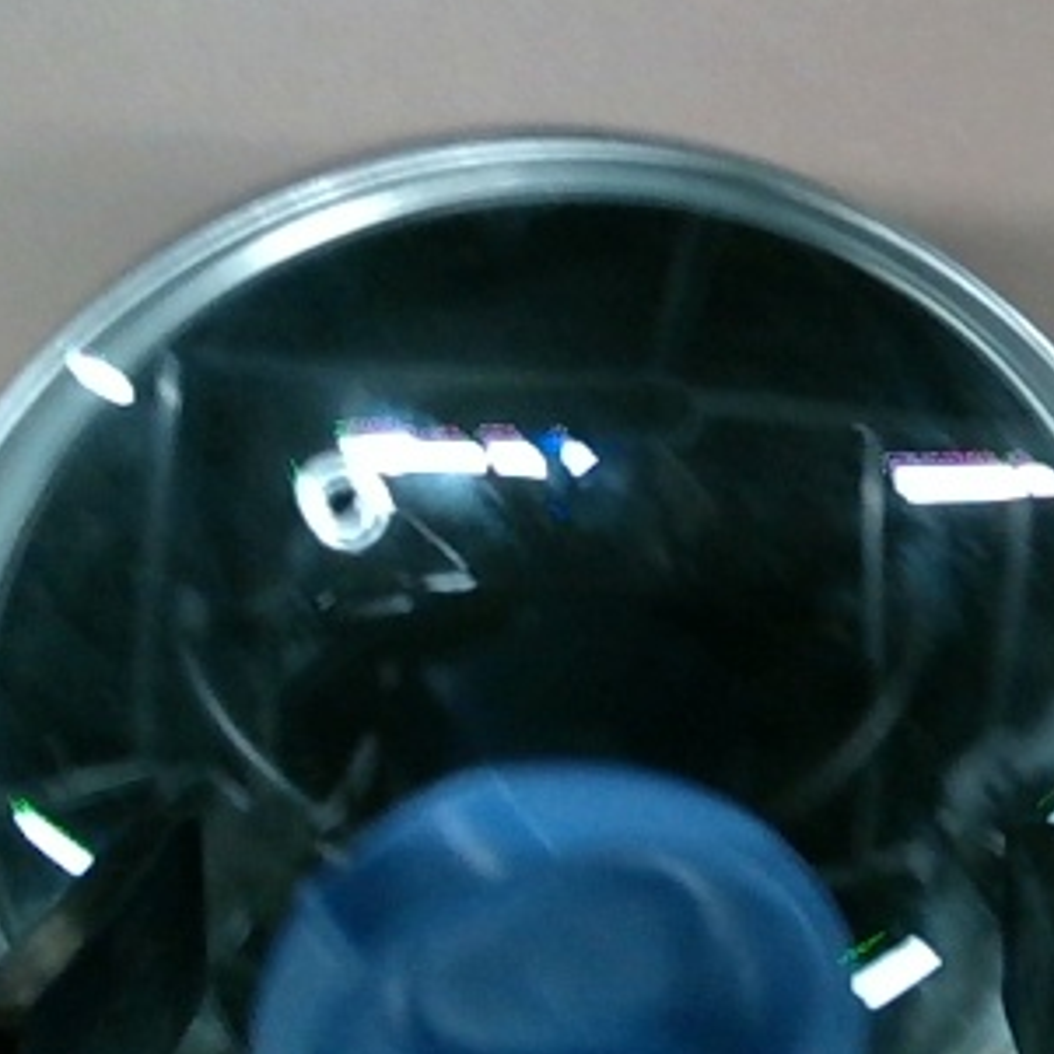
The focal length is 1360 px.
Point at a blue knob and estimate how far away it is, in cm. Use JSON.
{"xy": [558, 968], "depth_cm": 14.5}
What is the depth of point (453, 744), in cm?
18.9
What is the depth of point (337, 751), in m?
0.190
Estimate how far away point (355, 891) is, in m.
0.146
